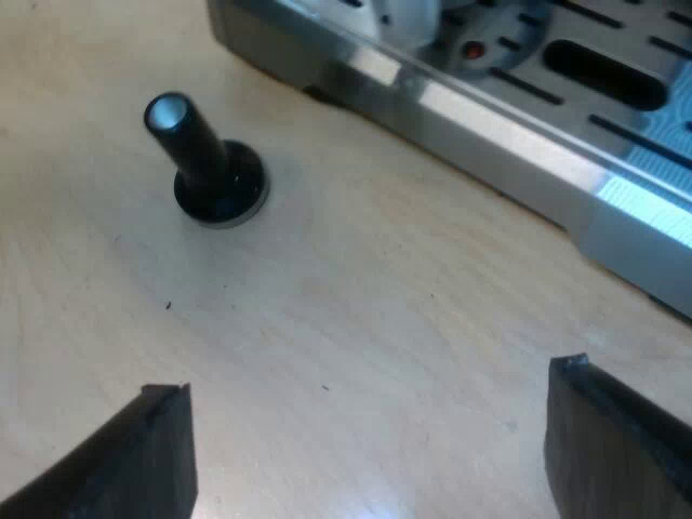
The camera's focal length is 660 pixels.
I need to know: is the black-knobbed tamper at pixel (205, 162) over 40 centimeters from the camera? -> Nope
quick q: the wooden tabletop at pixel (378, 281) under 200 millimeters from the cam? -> Nope
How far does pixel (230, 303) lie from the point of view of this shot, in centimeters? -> 33.4 centimeters
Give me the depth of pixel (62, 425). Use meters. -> 0.324 meters
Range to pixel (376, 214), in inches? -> 13.4 inches
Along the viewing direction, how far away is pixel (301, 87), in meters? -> 0.369 meters
